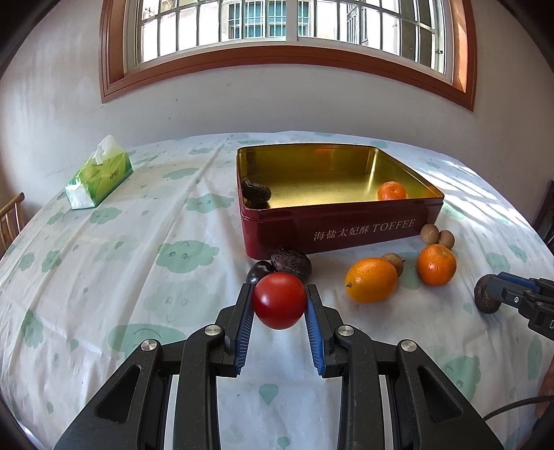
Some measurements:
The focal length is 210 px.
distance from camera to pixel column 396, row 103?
Roughly 0.553 m.
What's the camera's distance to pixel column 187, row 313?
Roughly 0.144 m.
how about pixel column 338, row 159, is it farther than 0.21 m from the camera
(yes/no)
Yes.
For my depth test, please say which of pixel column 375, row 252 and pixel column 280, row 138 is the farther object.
Pixel column 280, row 138.
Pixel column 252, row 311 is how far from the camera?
Roughly 0.107 m.
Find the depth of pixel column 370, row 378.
Roughly 0.049 m.
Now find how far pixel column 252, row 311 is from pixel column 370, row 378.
Roughly 0.071 m.
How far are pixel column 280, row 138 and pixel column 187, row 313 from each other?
Roughly 0.467 m.
